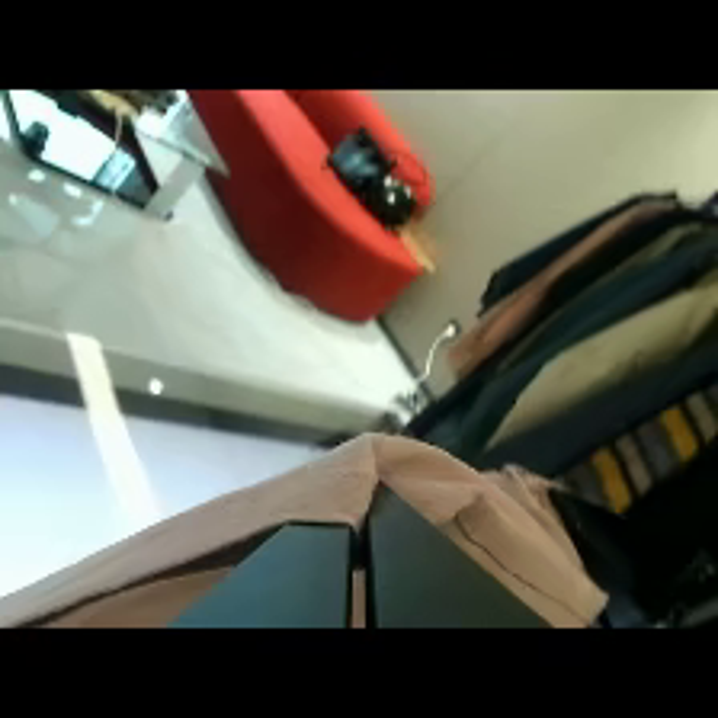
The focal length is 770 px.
Distance, the surface at (395, 206) to the surface at (437, 242)?
A. 0.15 metres
B. 0.09 metres
C. 0.26 metres
Answer:
A
The surface at (24, 530) and the surface at (318, 242): distance?
A. 3.46 metres
B. 6.33 metres
C. 1.03 metres
D. 1.89 metres
Answer:
C
Depth difference? the surface at (437, 242) vs. the surface at (347, 242).
A. 0.57 metres
B. 0.91 metres
C. 0.35 metres
Answer:
C
What distance separates the surface at (325, 274) from the surface at (347, 242)?
A. 0.05 metres
B. 0.09 metres
Answer:
B
Does the surface at (24, 530) appear closer to the camera than the surface at (395, 206) in this picture?
A. No
B. Yes
Answer:
B
Quick one: depth of the surface at (318, 242)?
A. 6.60 metres
B. 3.27 metres
C. 13.35 metres
D. 1.62 metres
Answer:
D
Which object has the greater depth, the surface at (325, 274) or the surface at (482, 142)?
A. the surface at (482, 142)
B. the surface at (325, 274)
Answer:
A
